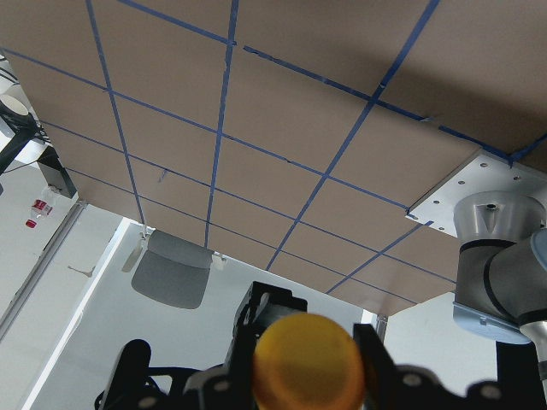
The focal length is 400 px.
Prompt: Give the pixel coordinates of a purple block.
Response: This photo doesn't show any purple block.

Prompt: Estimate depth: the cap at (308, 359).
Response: It's about 5 inches away.

